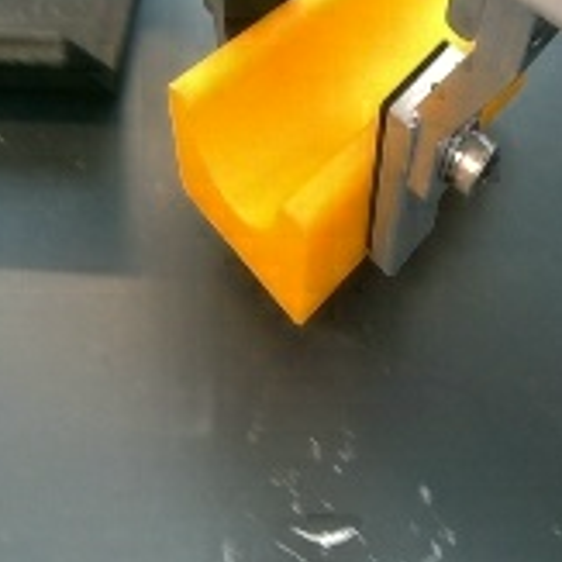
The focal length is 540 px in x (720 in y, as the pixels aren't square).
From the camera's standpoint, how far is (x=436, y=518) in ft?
0.42

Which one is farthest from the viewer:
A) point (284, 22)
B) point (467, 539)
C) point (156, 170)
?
point (156, 170)

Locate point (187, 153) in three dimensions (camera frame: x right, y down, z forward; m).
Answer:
(-0.025, -0.026, 0.146)

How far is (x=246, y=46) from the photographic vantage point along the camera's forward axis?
0.471 ft

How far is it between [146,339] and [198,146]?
0.04m

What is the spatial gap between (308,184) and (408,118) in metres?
0.03

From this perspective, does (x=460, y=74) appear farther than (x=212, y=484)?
No

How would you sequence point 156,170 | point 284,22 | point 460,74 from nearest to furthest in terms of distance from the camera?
point 460,74, point 284,22, point 156,170

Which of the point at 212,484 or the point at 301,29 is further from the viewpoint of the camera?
the point at 301,29

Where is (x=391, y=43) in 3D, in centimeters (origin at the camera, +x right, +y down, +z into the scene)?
(3.3, -5.3, 15.8)

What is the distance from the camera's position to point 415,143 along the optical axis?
112 millimetres

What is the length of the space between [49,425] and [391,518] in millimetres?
86

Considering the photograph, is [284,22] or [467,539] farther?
[284,22]

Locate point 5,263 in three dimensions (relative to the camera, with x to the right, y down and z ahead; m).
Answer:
(-0.079, -0.004, 0.156)

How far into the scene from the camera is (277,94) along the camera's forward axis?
146 mm

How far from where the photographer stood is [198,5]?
0.673ft

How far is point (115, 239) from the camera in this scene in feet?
0.52

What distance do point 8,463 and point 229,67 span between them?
92mm

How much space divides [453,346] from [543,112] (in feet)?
0.27

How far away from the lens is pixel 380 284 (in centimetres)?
15.4

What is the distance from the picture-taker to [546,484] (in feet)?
0.43

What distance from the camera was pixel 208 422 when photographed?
13.7 cm

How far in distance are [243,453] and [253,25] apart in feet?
0.29
